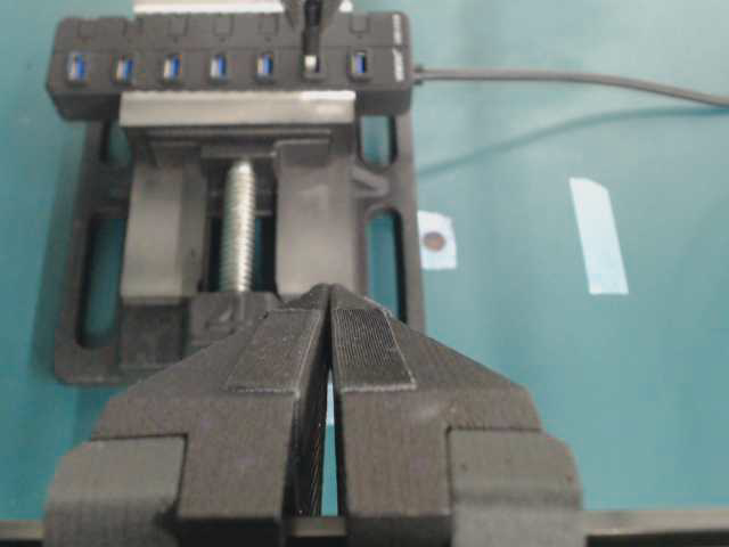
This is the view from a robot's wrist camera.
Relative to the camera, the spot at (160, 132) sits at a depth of 307 mm.
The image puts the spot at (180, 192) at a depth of 319 mm.
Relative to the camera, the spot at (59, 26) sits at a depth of 319 mm.
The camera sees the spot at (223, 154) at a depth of 311 mm.
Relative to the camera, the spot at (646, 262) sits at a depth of 343 mm.
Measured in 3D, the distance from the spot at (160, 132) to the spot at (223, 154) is 28 mm.
